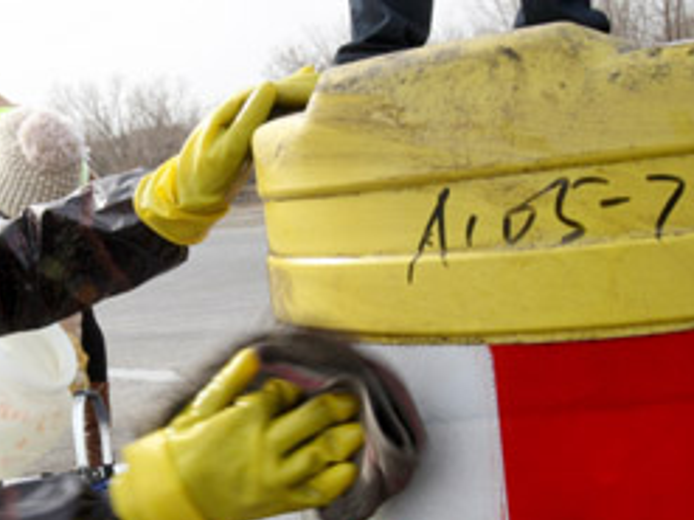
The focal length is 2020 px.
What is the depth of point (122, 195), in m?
2.350
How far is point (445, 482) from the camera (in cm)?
180.4
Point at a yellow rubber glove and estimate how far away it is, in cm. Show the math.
Location: (237, 459)
Edge pixels: (113, 510), (355, 411)
Size in pixels = √((355 − 113)² + (510 − 411)²) = 261 px
Real size ≈ 23.6 cm
Distance from the camera = focal length × real size / size in pixels = 2020 × 23.6 / 261 = 182.7 cm
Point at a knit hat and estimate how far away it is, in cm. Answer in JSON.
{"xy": [32, 158], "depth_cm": 348.7}
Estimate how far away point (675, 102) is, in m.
1.694
